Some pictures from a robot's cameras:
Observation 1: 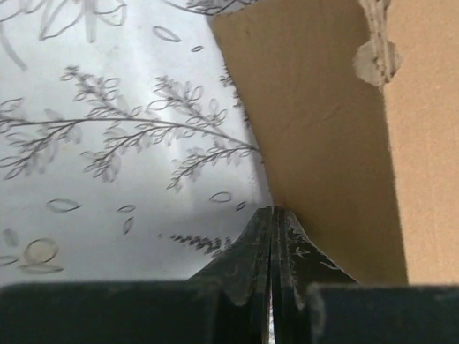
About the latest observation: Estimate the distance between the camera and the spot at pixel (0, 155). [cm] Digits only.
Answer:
11.1
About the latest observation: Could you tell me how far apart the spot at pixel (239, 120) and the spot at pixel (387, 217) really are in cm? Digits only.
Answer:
6.5
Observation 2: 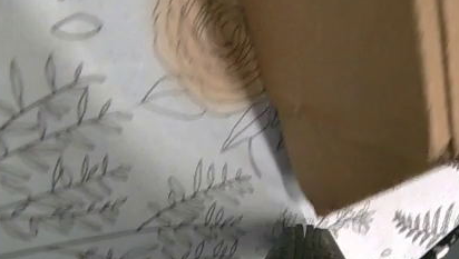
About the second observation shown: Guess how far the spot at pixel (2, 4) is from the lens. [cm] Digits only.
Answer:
10.5
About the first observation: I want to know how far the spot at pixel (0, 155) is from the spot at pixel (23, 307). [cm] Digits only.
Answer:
8.9
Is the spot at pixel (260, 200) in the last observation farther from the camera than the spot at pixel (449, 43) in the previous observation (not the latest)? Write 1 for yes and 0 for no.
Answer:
1
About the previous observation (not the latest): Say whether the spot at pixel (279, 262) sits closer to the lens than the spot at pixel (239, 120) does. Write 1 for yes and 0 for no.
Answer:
1
